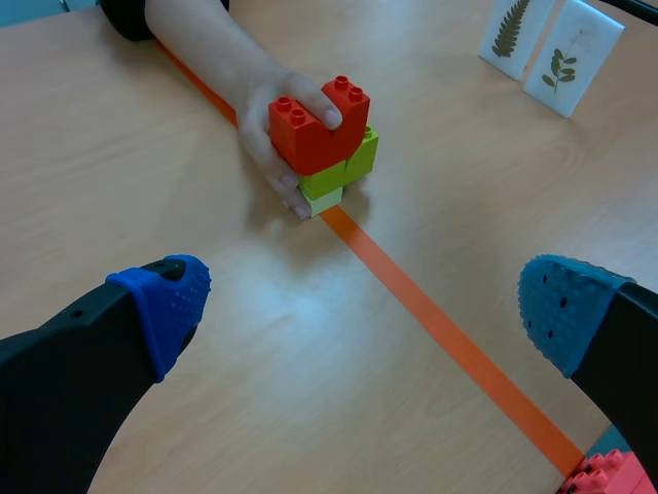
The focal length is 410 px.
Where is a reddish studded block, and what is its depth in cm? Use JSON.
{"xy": [300, 138], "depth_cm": 25.7}
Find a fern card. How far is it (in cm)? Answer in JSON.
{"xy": [517, 21], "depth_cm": 41.7}
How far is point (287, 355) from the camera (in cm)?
26.4
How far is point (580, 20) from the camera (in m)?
0.366
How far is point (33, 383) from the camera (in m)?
0.061
